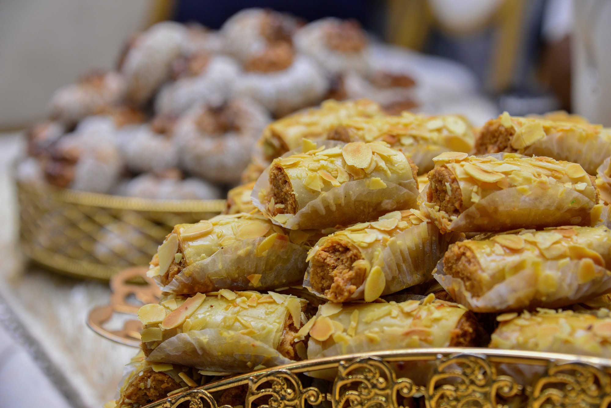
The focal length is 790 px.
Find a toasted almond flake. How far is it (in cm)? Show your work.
Location: (182, 312)
Opposite edges: (161, 328), (204, 294)
Span in the image = sqrt((204 - 161)**2 + (328 - 294)**2) = 55 px
Actual span ~ 1.8 cm
Distance from the camera = focal length * actual span / span in the image = 790 * 1.8 / 55 = 25.9 cm
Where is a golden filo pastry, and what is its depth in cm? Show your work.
Location: (509, 193)
Opposite edges: (427, 191), (598, 196)
Span in the image = sqrt((598 - 427)**2 + (196 - 191)**2) = 171 px
Actual span ~ 5.2 cm
Distance from the camera = focal length * actual span / span in the image = 790 * 5.2 / 171 = 24.0 cm
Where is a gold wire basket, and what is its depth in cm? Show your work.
Location: (99, 228)
Opposite edges: (20, 232), (221, 210)
Span in the image = sqrt((221 - 20)**2 + (232 - 210)**2) = 202 px
Actual span ~ 10.9 cm
Distance from the camera = focal length * actual span / span in the image = 790 * 10.9 / 202 = 42.6 cm
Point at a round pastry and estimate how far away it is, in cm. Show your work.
Location: (168, 187)
Opposite edges: (118, 184), (220, 190)
Span in the image = sqrt((220 - 118)**2 + (190 - 184)**2) = 102 px
Actual span ~ 5.6 cm
Distance from the camera = focal length * actual span / span in the image = 790 * 5.6 / 102 = 43.4 cm
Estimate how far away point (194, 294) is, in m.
0.26
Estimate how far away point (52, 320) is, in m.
0.39
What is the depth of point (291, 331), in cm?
25.1
